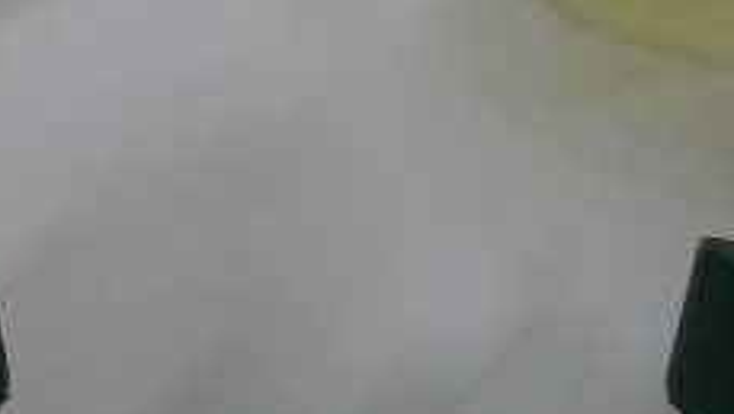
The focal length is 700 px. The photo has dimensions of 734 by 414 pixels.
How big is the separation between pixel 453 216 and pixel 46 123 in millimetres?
94

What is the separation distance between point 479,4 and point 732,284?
0.116m

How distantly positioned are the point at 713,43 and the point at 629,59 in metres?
0.021

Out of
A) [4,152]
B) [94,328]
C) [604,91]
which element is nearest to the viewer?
[94,328]

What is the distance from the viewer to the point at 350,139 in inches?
6.22

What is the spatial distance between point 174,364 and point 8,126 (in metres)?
0.072

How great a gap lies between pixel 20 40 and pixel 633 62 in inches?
5.87

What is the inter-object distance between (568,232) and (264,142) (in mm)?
68

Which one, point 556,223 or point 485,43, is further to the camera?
point 485,43

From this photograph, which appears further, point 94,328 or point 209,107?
point 209,107

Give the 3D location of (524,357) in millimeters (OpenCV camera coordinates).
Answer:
(29, 28, 132)

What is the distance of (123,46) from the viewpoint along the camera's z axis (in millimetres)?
169

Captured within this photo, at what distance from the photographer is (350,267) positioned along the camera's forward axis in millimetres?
140

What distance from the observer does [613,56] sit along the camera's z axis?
17.7cm

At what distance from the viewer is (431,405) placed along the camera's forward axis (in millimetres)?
125

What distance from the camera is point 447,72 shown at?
6.73 inches

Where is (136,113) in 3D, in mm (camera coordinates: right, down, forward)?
(-53, -21, 157)

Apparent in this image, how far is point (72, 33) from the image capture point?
0.558ft

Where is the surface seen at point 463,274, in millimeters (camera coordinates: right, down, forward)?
(19, 14, 141)

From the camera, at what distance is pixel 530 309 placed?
13.8 centimetres

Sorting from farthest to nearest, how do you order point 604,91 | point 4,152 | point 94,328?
1. point 604,91
2. point 4,152
3. point 94,328

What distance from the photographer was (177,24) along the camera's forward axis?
0.174 m

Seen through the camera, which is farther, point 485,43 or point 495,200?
point 485,43
